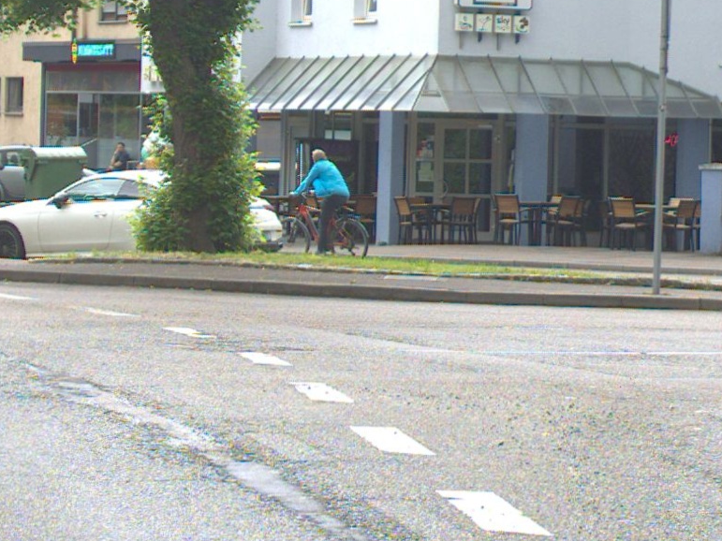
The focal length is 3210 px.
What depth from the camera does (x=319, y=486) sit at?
14013 millimetres

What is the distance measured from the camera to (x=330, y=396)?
62.5 feet

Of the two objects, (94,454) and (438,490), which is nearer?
(438,490)

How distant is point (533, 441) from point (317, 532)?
4374 millimetres

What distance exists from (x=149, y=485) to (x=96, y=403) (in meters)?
4.16

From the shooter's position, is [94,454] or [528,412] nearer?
[94,454]

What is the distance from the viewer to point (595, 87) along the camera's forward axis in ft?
188

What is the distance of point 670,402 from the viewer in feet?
63.7

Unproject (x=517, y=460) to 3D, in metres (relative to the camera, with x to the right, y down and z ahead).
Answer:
(0.75, 0.91, 15.39)

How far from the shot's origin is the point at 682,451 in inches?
638

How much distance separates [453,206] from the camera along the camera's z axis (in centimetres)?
5771

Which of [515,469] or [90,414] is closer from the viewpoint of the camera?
[515,469]

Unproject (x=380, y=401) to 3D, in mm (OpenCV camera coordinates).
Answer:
(117, 759, 18747)

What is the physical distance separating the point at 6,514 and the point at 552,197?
4490 centimetres

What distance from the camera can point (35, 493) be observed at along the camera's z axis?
13.6m

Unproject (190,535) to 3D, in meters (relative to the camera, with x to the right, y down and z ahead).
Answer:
(-0.65, 1.00, 12.18)

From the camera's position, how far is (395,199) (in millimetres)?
59291

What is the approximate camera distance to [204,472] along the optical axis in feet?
47.5

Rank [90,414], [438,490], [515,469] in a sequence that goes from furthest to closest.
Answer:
[90,414]
[515,469]
[438,490]

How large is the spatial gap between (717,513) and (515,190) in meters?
47.7

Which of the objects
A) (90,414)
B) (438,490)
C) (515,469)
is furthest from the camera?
(90,414)

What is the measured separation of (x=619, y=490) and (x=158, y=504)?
2293 millimetres

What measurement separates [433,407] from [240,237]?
20.5 metres
